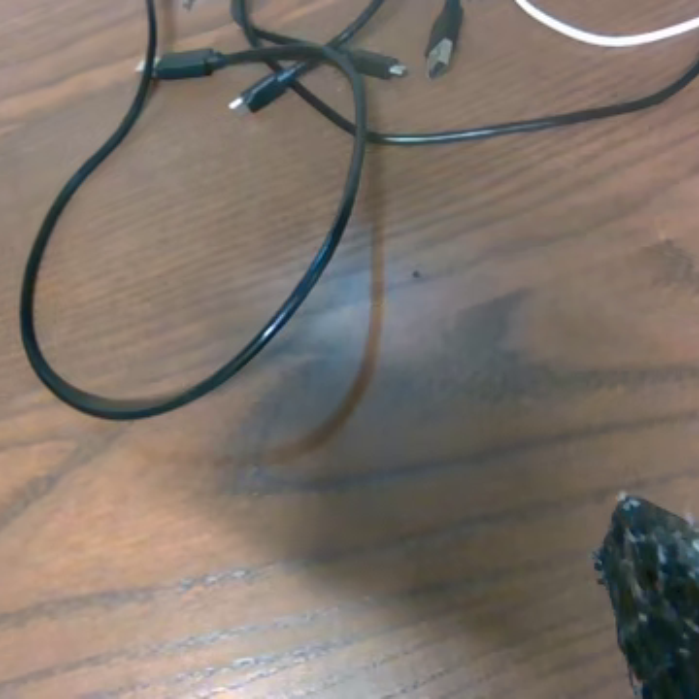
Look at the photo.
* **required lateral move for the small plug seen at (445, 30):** right
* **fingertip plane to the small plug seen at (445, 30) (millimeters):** 239
